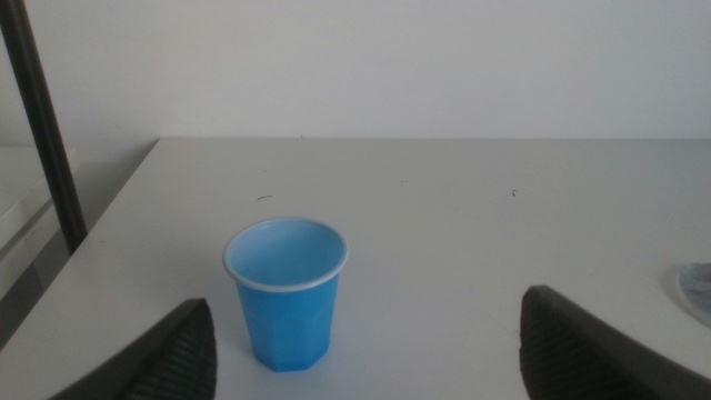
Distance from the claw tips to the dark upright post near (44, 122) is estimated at 39 centimetres.
